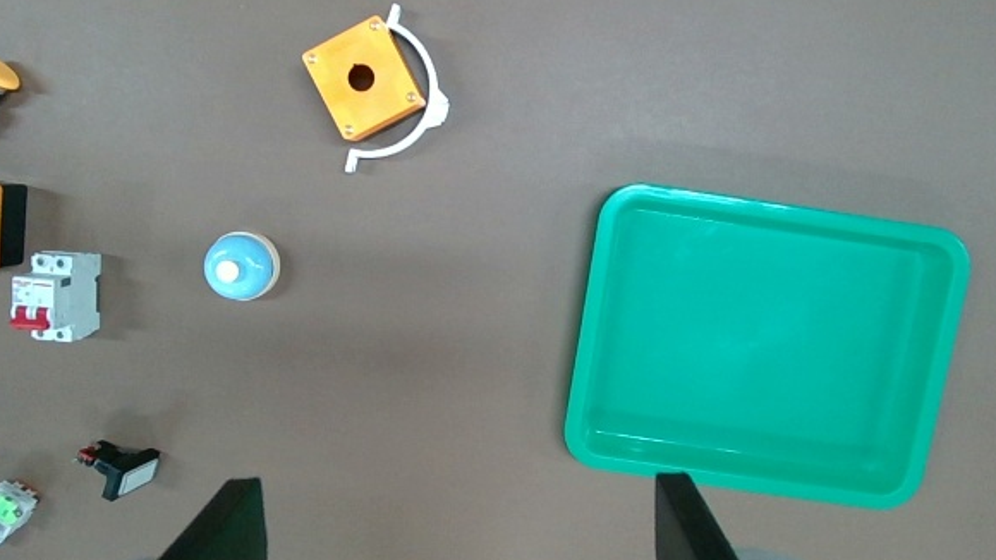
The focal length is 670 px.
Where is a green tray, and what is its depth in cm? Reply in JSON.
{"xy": [765, 349], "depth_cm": 61.4}
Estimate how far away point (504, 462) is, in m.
0.63
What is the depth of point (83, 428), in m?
0.64
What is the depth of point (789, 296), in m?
0.61
